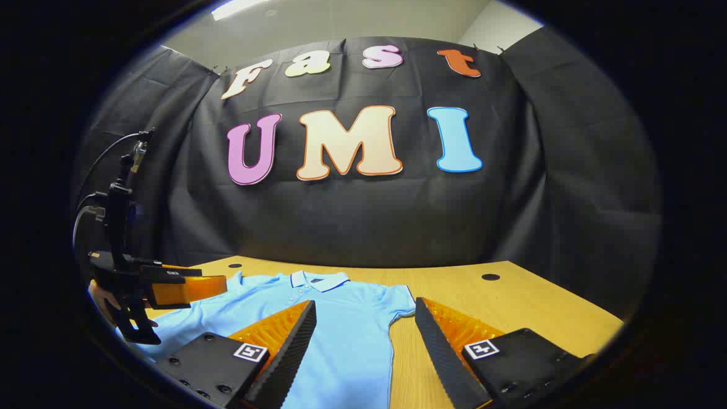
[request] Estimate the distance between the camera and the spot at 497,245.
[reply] 57.3 cm
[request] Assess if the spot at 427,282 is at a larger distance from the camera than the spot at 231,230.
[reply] no
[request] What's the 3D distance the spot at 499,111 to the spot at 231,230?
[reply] 123.6 cm
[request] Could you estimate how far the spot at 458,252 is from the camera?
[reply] 58.7 cm
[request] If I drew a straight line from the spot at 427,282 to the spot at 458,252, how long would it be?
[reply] 21.4 cm
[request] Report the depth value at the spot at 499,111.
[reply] 58.2 cm
